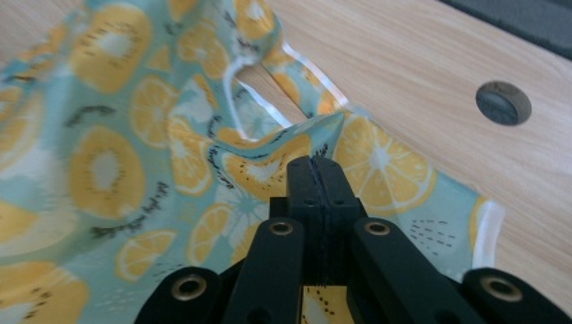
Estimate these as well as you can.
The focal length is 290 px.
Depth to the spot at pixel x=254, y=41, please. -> Looking through the camera, the spot at pixel x=254, y=41 is about 27.3cm away.
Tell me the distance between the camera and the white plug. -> I can't tell, because I don't see any white plug.
